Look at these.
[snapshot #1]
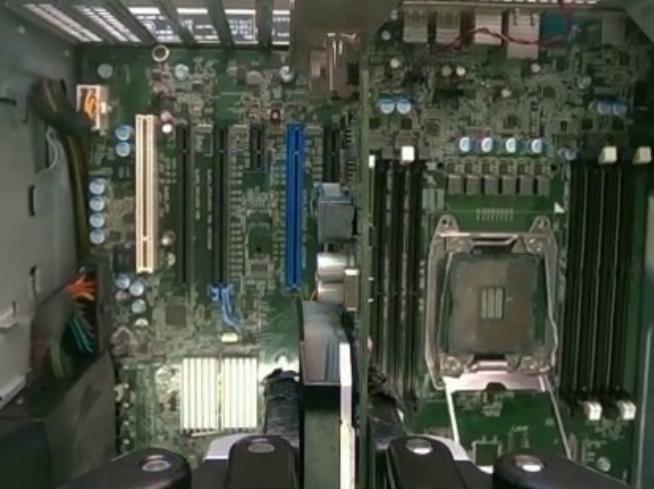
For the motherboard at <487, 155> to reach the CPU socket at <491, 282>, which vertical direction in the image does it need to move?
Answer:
Down.
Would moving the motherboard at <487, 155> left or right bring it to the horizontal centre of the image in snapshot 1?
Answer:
Left.
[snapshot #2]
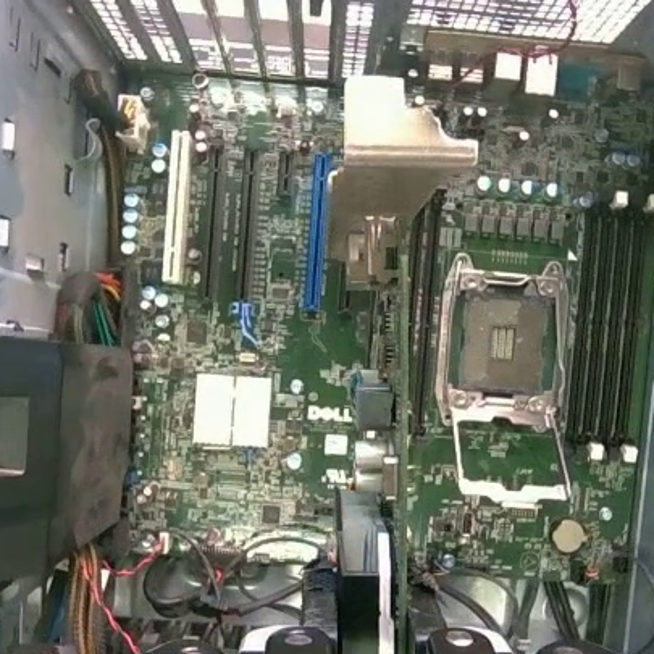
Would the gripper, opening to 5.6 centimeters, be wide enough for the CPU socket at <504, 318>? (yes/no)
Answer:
No.
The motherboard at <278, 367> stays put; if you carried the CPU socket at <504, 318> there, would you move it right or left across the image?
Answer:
Left.
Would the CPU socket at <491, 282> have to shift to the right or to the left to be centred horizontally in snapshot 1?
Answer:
Left.
